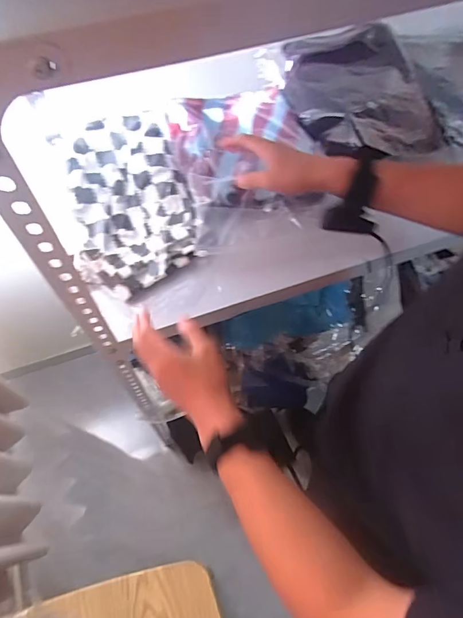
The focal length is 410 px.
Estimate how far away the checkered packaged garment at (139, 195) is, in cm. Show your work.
Opposite edges: (127, 114), (126, 300)
Physical size ≈ 29.4 cm
Size in the image = sqrt((127 - 126)^2 + (300 - 114)^2) = 186 px
Depth = focal length * physical size / size in the image = 410 * 29.4 / 186 = 64.8 cm
